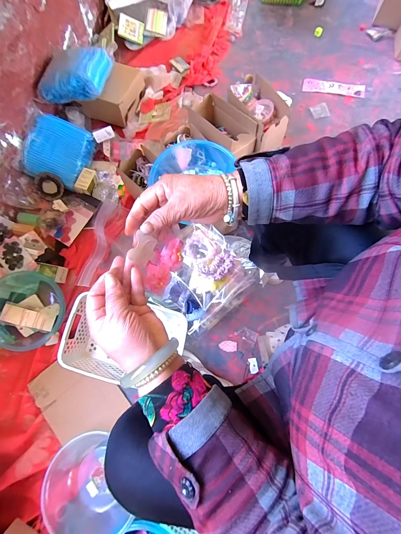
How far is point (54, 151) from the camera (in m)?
0.824
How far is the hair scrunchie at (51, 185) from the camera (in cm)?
85.4
